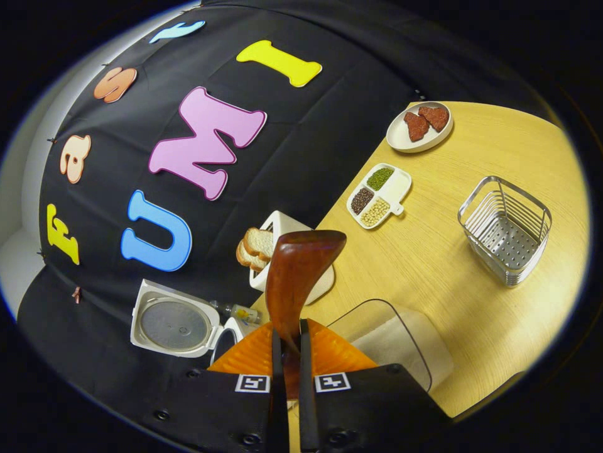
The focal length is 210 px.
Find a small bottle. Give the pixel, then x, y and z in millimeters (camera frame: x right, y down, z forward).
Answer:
[238, 311], at (-215, 334, 616)

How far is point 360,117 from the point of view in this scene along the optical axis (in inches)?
22.97

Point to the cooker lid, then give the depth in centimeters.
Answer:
(172, 324), 37.0 centimeters

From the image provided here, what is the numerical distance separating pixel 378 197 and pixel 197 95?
2.140 feet

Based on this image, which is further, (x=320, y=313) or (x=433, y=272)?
(x=320, y=313)

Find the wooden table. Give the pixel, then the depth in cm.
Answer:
[452,283], 21.4 cm

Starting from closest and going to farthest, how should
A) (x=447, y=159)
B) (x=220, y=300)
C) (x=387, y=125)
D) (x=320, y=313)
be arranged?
(x=447, y=159) → (x=320, y=313) → (x=387, y=125) → (x=220, y=300)

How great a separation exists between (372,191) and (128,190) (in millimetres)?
807

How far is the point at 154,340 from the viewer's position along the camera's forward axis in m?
0.33

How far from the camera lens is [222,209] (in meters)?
0.64

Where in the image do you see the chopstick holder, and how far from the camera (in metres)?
[320, 290], 0.427 metres

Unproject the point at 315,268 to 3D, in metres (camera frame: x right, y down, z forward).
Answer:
(0.007, 0.022, 0.092)

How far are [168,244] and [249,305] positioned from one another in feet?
1.48

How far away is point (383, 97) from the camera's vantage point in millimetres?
557

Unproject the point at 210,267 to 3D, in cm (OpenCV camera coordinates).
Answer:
(-35.0, 18.1, 71.3)

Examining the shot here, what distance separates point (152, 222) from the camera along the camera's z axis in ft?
1.95

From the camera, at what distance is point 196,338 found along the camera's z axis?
408 mm

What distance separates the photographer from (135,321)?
0.993ft

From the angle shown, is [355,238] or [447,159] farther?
[355,238]

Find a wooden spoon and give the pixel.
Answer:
(298, 270)

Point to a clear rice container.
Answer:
(389, 340)

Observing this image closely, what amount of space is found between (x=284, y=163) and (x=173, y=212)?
1.425ft

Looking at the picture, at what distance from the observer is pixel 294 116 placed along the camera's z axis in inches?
21.80
